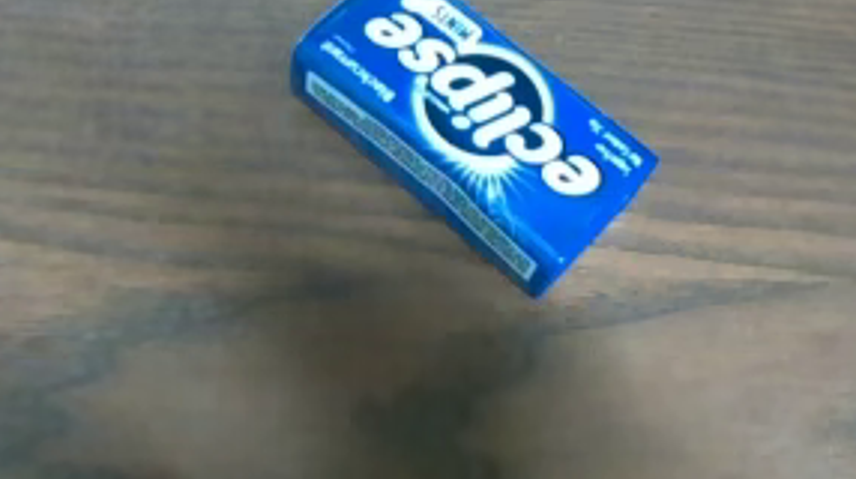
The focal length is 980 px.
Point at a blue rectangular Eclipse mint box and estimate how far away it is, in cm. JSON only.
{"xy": [465, 118], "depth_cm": 20.9}
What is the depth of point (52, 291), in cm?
21.2
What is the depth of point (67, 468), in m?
0.199
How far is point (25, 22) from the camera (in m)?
0.237
